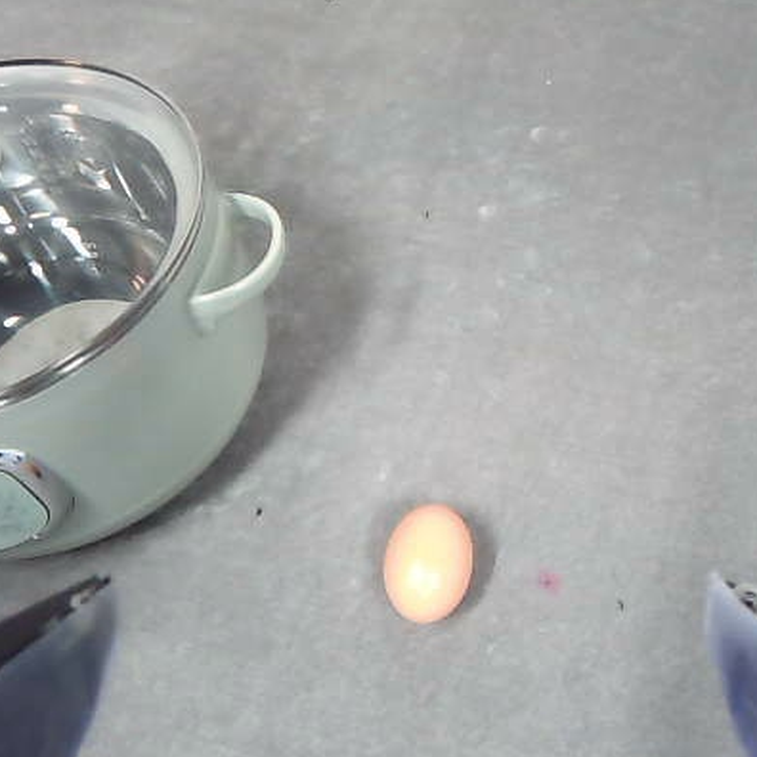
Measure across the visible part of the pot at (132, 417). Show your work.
True size ≈ 25.5 cm
Edge pixels: (45, 60), (45, 555)
Size in the image = 555 - 60 = 495 px
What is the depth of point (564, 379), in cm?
49.4
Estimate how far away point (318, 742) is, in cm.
39.7
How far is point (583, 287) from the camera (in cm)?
52.9
